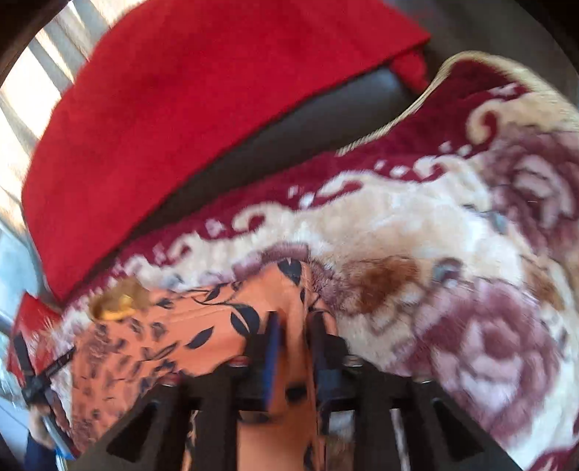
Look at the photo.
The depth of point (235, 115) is 12 in.
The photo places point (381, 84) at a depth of 10 in.
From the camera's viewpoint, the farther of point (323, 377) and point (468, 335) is point (468, 335).
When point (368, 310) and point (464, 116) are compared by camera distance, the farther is point (464, 116).
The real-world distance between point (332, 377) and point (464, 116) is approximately 10 in.
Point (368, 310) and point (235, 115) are 13 in apart.
